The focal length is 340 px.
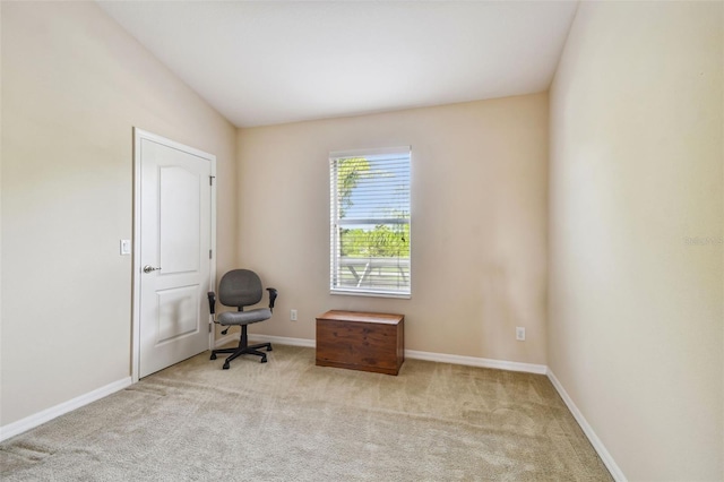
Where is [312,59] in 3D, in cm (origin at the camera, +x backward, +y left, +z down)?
(-287, 42, -155)

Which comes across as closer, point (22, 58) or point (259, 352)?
point (22, 58)

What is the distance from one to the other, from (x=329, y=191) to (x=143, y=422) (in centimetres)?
258

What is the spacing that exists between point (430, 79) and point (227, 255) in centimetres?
291

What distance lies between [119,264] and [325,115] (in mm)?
2433

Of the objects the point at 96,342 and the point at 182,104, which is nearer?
the point at 96,342

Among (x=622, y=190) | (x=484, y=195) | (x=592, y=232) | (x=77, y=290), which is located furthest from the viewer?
(x=484, y=195)

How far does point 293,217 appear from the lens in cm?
390

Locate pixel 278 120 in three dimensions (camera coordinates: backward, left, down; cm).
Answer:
(-387, 96, -139)

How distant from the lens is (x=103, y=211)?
2.61 metres

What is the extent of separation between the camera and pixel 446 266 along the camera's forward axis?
3.35m

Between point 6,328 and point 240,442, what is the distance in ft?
5.25

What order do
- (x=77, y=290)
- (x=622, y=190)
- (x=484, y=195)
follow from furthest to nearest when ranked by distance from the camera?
(x=484, y=195), (x=77, y=290), (x=622, y=190)

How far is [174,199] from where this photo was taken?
3.24 metres

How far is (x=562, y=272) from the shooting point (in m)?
2.63

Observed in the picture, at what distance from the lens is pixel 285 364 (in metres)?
3.28

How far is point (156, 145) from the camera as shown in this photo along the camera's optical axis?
9.98ft

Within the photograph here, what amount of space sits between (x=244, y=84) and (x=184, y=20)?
736mm

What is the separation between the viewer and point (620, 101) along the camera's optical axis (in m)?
1.69

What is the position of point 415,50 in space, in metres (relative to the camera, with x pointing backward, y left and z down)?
(-2.68, -0.43, -1.52)

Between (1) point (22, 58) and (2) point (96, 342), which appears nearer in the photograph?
(1) point (22, 58)

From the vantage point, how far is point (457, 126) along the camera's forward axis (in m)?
3.32

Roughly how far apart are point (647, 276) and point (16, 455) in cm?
338
